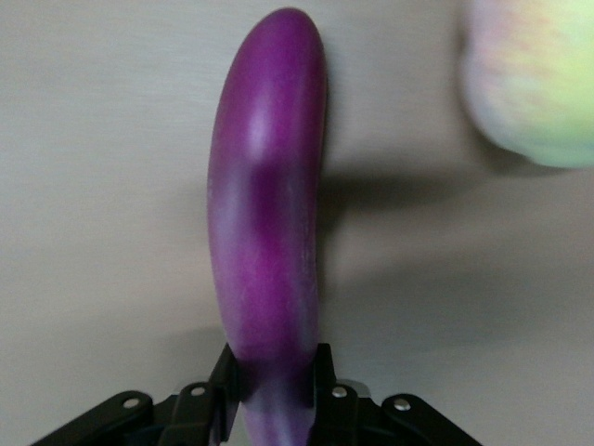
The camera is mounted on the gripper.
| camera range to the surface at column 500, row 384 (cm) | 17.9 |
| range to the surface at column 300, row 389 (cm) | 13.2 |
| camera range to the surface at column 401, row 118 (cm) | 14.8 |
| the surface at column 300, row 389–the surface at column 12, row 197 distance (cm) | 16.1 |
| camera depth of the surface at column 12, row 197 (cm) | 17.0 |
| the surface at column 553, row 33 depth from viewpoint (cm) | 9.3 |
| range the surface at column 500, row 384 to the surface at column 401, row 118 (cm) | 14.0 |
